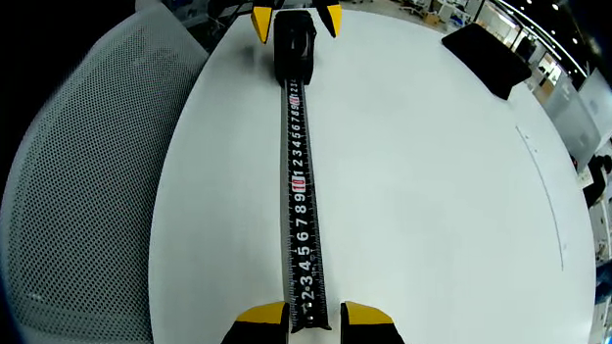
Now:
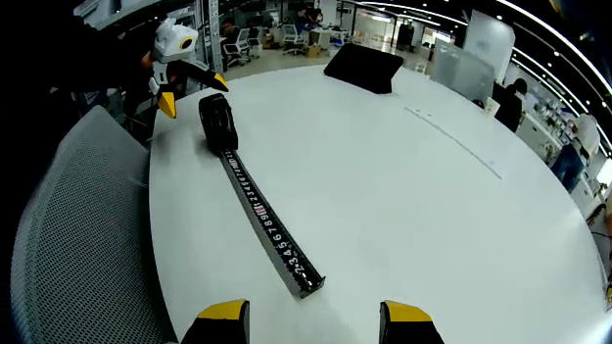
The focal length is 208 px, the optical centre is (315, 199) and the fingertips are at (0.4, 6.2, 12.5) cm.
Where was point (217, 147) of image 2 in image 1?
[283, 74]
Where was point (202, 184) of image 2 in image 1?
[245, 118]
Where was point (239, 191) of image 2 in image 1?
[285, 144]
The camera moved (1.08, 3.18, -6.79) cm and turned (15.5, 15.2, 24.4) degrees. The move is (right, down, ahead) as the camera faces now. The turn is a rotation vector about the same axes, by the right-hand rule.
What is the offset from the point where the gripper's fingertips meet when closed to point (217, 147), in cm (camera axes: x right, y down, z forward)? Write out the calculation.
Same point in image 1: (283, 74)
Lens distortion: too large to triangulate
Depth by eye ≈ 28.8 cm
Right of the camera ≈ -15.1 cm
Down from the camera ≈ -8.0 cm
From the fingertips = (right, down, depth) − fingertips = (-15.1, -8.0, 28.8) − (0.4, 6.2, 12.5) = (-15.5, -14.2, 16.3) cm
Between the fingers? no
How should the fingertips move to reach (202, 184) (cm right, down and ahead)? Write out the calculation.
Same point in image 1: (245, 118)
Lens distortion: too large to triangulate
Depth by eye ≈ 24.7 cm
Right of the camera ≈ -15.1 cm
Down from the camera ≈ -2.0 cm
From the fingertips = (right, down, depth) − fingertips = (-15.1, -2.0, 24.7) − (0.4, 6.2, 12.5) = (-15.5, -8.2, 12.2) cm
Between the fingers? no
